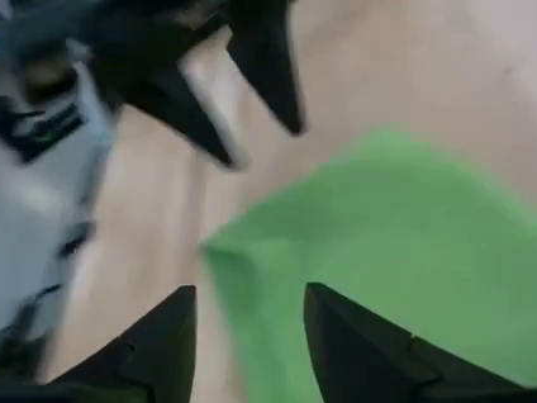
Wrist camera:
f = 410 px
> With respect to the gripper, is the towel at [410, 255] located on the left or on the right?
right
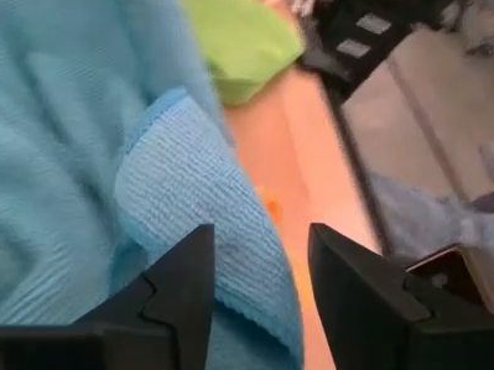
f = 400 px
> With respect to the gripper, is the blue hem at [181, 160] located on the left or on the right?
left
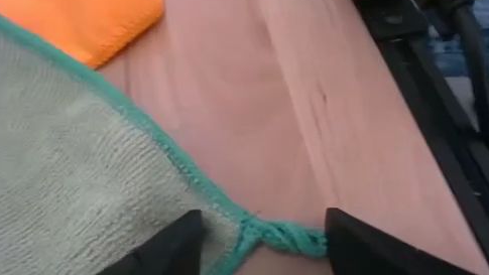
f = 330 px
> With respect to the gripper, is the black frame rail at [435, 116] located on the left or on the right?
right
